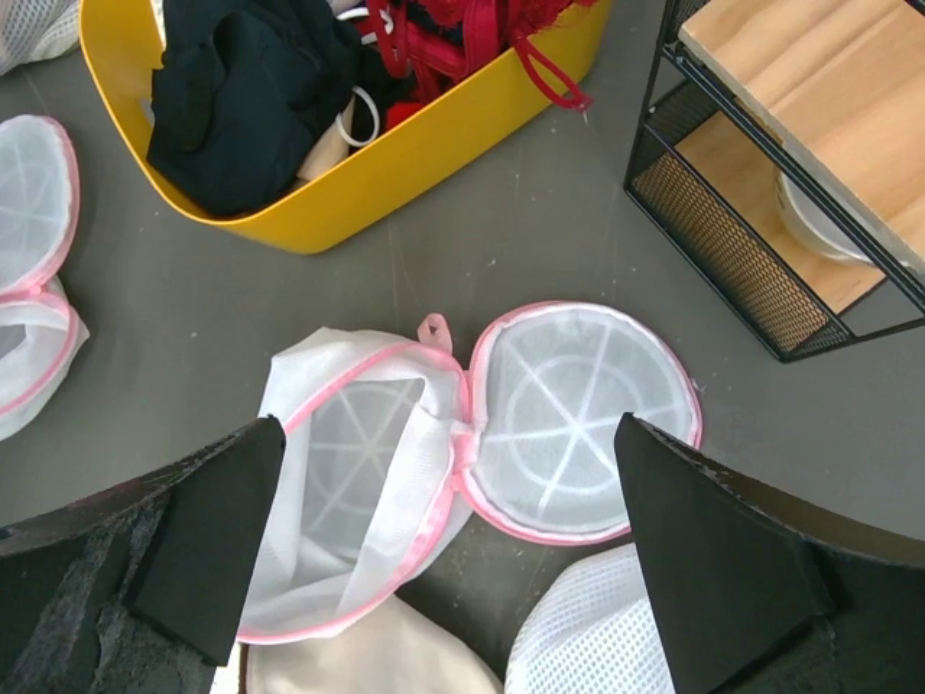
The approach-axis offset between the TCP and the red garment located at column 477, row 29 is 22.1cm.
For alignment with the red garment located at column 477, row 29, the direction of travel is right.
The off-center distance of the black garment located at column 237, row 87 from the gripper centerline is 12.7cm to the left.
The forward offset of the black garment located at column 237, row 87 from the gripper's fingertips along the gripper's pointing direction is 25.0cm.
